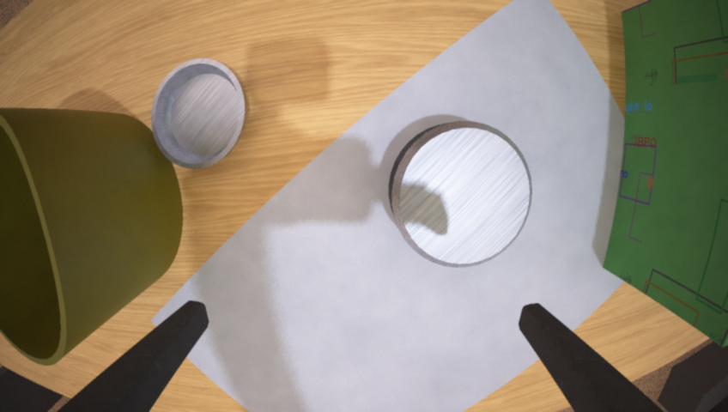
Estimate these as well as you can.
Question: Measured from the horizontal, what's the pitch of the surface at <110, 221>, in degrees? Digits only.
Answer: 90

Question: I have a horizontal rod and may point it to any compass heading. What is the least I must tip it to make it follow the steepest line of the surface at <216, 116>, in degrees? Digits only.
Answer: 0

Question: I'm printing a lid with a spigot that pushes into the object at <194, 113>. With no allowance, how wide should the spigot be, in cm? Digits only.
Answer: 6.5

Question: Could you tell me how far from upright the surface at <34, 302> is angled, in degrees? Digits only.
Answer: 0

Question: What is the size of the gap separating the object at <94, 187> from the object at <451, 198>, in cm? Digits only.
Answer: 14.6

